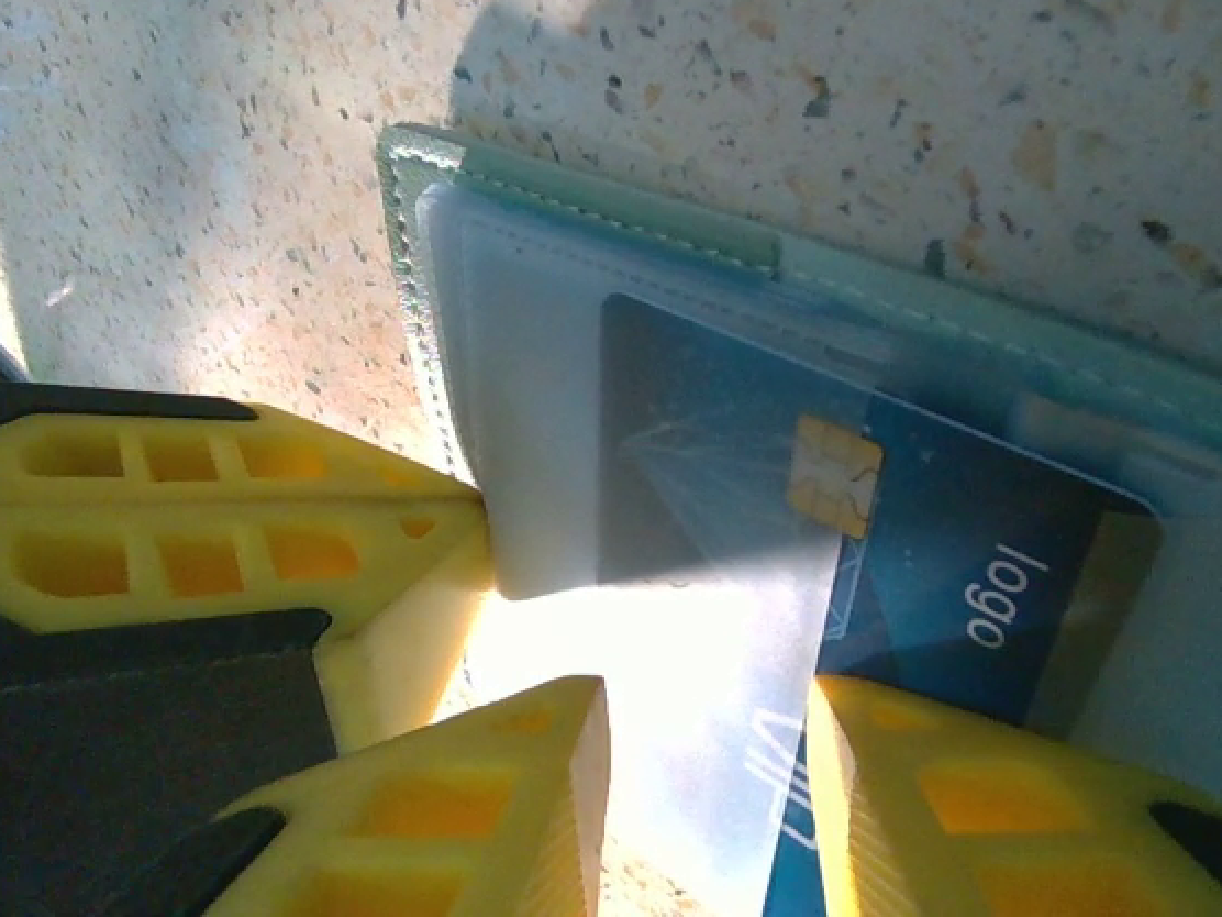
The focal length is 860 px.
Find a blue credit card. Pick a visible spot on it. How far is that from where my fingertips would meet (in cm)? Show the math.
Where the fingertips would meet: pixel (708, 718), depth ≈ 9.3 cm
Blue credit card: pixel (992, 566), depth ≈ 7.2 cm
Forward = object depth − fingertip depth = 7.2 − 9.3 = -2.1 cm
Right of the fingertips ≈ 2.4 cm
Down from the fingertips ≈ -2.0 cm
Straight-line distance = √(forward² + right² + down²) = √((-2.1)² + 2.4² + (-2.0)²) = 3.8 cm
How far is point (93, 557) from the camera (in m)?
0.091
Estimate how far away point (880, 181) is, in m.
0.074
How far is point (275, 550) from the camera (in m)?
0.101
